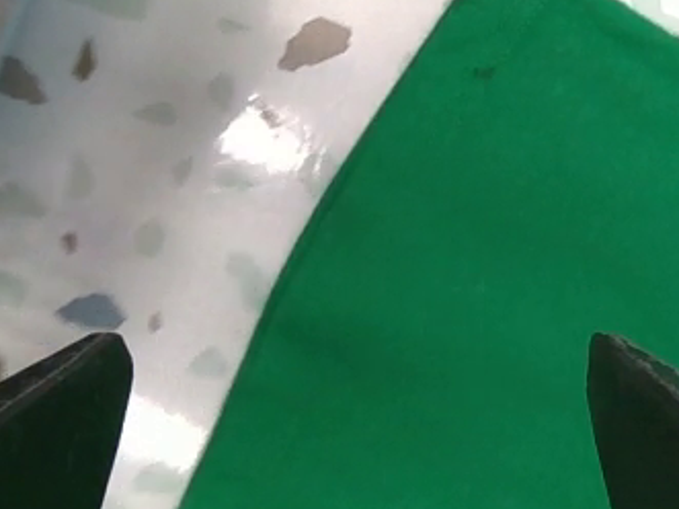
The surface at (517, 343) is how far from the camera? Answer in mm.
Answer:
237 millimetres.
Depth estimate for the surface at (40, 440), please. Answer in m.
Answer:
0.115 metres.
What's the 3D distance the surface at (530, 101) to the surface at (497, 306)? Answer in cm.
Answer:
6.2 centimetres.
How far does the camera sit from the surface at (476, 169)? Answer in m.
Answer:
0.234 metres.
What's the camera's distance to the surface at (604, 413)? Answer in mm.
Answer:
137 millimetres.
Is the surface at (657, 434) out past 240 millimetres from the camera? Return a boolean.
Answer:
False
